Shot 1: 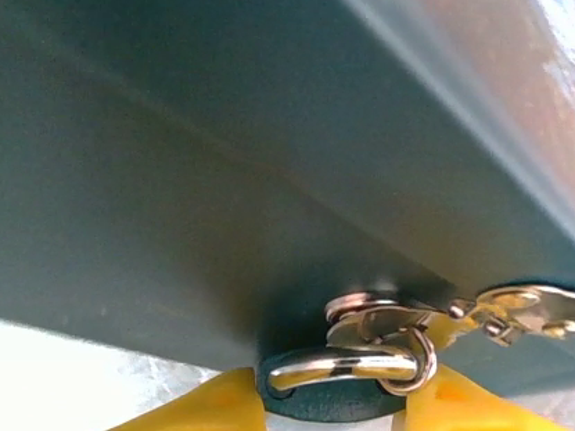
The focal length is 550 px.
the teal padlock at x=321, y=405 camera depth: 3.3 inches
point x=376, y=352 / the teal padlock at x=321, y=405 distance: 0.6 inches
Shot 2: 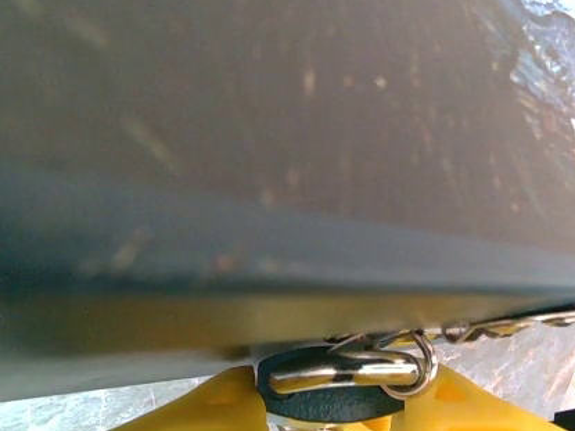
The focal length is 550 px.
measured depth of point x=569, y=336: 20.1 inches
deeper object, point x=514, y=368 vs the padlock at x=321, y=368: Point x=514, y=368
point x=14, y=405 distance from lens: 6.7 inches
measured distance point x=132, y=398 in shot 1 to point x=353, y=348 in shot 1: 4.8 inches
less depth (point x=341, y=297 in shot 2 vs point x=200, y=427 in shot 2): Point x=341, y=297 in shot 2
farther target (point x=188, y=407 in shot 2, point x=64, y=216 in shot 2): Point x=188, y=407 in shot 2
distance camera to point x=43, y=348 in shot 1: 6.1 inches
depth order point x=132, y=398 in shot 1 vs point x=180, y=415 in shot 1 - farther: Point x=132, y=398 in shot 1
